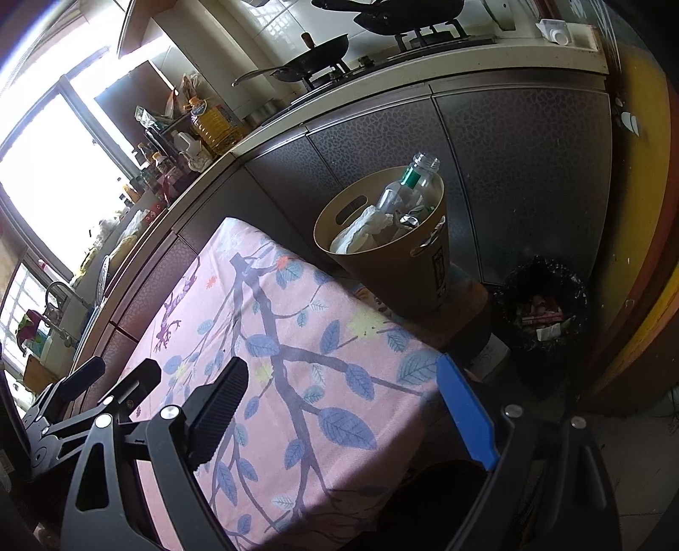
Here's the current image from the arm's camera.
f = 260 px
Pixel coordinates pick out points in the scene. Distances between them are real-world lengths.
Point (208, 477) and point (187, 415) are 22.2cm apart.
Point (208, 477) is at a depth of 20.0cm.
The distance from the camera to point (540, 338) comes out to 53.4cm.
